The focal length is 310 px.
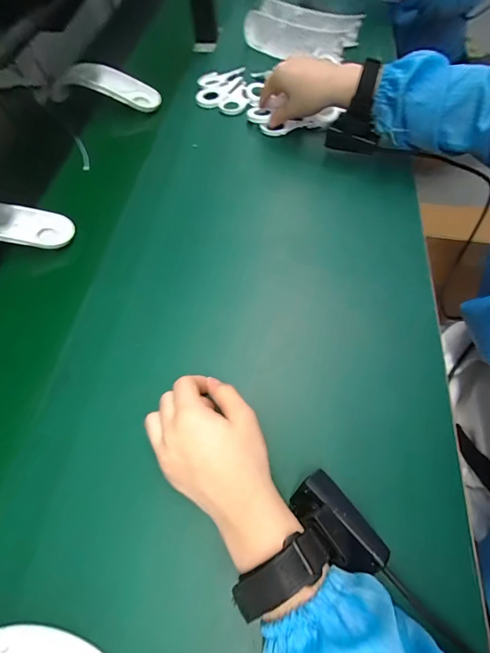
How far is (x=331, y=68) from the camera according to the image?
42.9 cm

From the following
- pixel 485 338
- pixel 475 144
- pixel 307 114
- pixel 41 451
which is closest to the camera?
pixel 485 338

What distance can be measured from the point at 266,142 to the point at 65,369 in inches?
18.73

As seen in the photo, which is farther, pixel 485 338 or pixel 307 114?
pixel 307 114

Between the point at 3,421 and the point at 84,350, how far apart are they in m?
0.130

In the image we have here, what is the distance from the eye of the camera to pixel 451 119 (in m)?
0.384

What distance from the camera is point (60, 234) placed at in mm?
420

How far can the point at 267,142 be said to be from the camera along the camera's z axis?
0.518 meters

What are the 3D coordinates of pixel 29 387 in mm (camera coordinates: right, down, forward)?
(-300, 84, 436)

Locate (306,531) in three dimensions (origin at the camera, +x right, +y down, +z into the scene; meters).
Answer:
(0.042, 0.138, 0.212)

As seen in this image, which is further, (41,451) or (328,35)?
(328,35)

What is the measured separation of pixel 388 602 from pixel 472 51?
5.724 ft

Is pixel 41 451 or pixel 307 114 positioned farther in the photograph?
pixel 307 114

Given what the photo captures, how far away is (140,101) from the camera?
56.5 centimetres

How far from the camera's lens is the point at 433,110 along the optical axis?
0.388 m

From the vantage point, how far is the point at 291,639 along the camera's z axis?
18.1 cm

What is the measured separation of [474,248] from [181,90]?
619 millimetres

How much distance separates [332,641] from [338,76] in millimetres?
564

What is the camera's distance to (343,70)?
1.363 feet

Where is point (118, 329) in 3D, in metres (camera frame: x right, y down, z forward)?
(-0.196, 0.004, 0.484)

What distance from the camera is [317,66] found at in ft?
1.406

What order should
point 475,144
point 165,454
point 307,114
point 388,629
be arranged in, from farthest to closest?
point 307,114 → point 475,144 → point 165,454 → point 388,629

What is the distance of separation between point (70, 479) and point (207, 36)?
34.03 inches
